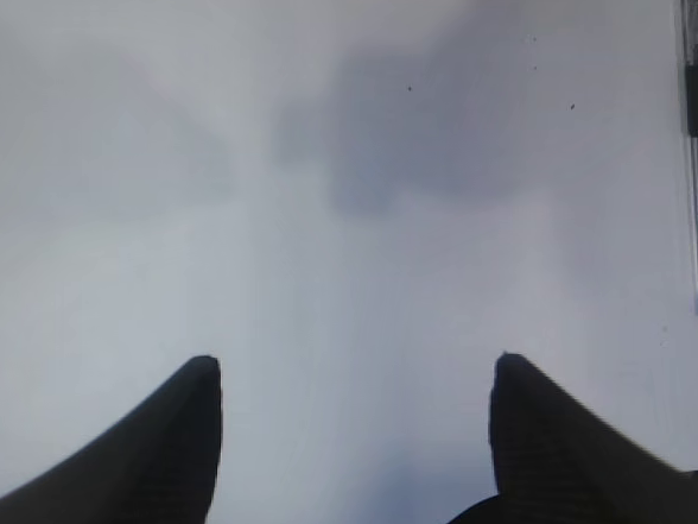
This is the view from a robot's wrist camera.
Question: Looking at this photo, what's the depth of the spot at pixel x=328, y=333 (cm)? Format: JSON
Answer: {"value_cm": 24.5}

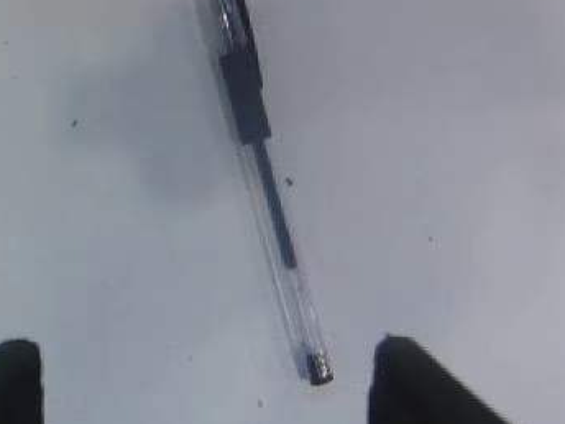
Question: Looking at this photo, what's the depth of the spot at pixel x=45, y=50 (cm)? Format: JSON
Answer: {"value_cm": 24.6}

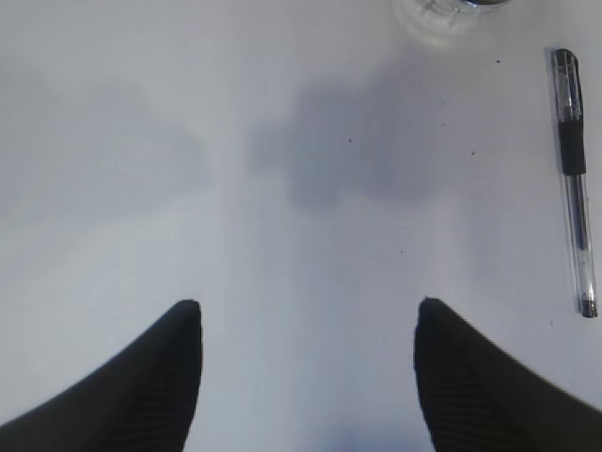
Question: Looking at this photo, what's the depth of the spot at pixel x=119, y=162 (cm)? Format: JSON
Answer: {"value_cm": 23.2}

